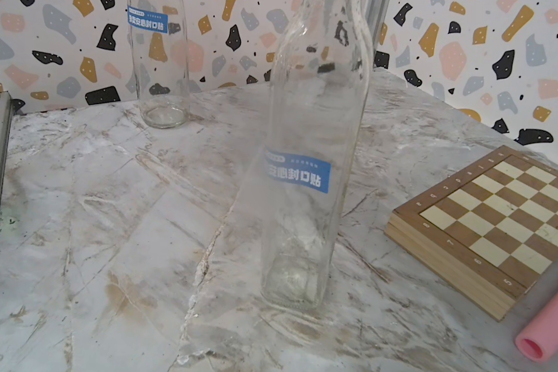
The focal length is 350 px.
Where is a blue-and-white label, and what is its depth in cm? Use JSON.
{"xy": [289, 168], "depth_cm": 21.7}
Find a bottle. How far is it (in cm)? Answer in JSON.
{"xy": [321, 75], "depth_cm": 18.5}
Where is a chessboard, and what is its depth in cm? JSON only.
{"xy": [494, 222], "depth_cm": 34.6}
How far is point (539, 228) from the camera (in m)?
0.344
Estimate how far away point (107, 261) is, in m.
0.327
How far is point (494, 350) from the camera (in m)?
0.279
